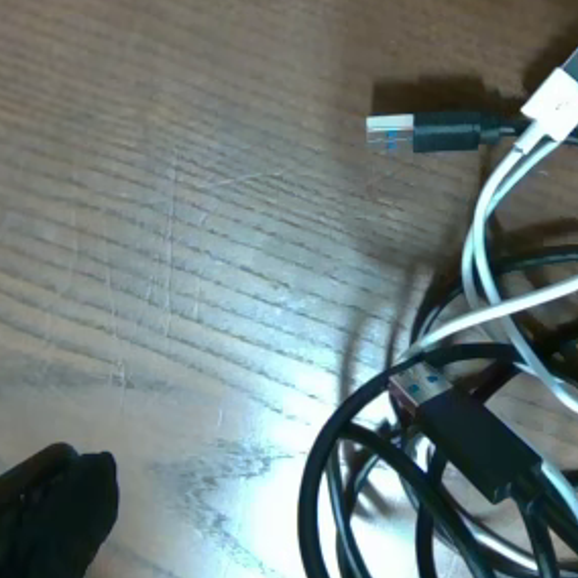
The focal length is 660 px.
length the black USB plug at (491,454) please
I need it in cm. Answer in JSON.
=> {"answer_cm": 3.8}
